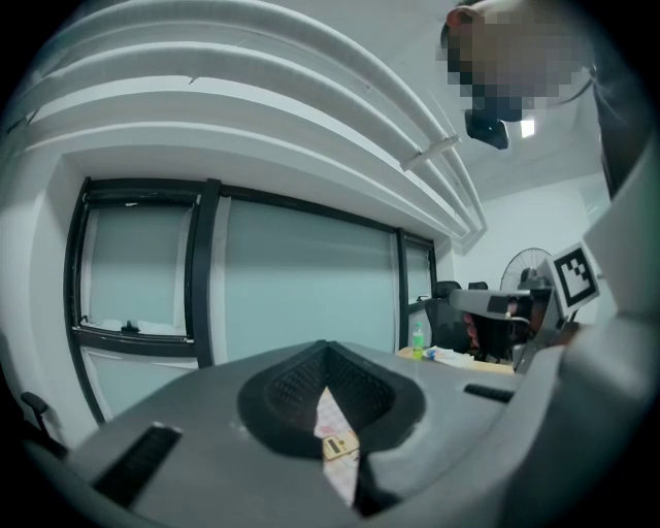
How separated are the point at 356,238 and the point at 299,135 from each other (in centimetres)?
86.9

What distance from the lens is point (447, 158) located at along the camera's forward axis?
767 millimetres

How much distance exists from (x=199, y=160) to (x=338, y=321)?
4.187ft

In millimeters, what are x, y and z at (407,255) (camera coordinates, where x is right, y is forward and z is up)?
(911, 1715, 105)

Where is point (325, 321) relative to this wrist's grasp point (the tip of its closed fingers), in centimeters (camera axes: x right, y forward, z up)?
(-4.3, 94.9, -35.0)

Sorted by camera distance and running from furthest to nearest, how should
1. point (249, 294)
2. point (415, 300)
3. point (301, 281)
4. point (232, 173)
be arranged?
point (415, 300), point (301, 281), point (249, 294), point (232, 173)

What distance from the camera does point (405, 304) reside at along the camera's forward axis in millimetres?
1471

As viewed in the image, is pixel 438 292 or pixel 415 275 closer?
pixel 438 292

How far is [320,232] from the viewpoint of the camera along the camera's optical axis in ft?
3.651

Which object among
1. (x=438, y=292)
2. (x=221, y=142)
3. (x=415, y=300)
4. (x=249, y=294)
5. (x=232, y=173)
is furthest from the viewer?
(x=415, y=300)

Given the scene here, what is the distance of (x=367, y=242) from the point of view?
4.520 ft

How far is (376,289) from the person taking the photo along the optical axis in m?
1.379

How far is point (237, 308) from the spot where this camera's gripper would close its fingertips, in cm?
87.1

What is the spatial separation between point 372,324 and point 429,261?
1437mm

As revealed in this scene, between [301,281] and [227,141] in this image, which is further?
[301,281]

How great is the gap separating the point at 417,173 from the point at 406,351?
4.200 feet

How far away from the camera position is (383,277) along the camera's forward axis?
144.6 centimetres

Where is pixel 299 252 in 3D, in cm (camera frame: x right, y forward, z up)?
(-20.2, 101.0, 7.9)

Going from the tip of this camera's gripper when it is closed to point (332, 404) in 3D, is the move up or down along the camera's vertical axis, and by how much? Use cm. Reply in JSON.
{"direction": "down", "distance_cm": 49.7}

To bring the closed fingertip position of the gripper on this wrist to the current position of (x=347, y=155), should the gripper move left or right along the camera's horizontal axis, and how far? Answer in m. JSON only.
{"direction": "right", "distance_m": 0.096}

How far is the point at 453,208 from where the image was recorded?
58.53 inches

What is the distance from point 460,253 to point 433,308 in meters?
1.747

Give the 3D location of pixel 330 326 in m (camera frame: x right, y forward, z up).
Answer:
(0.002, 1.076, -0.450)

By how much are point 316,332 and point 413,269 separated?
1.401 meters

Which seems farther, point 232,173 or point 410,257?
point 410,257

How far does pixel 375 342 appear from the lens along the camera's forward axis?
1313 millimetres

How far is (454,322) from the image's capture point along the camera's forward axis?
49.08 inches
